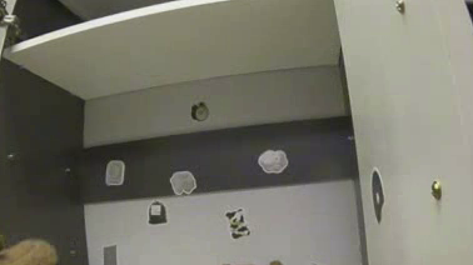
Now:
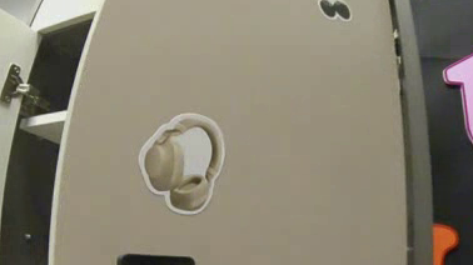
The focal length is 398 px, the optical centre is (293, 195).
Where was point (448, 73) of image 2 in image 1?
hidden
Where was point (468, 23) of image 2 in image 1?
out of view
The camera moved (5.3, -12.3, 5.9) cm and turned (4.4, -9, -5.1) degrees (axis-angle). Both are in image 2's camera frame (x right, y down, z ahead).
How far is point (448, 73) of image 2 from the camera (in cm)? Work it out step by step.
In image 1: hidden, so can't triangulate
Depth ≈ 80.1 cm
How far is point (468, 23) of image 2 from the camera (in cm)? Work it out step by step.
In image 1: out of view, so can't triangulate
Depth ≈ 82.7 cm
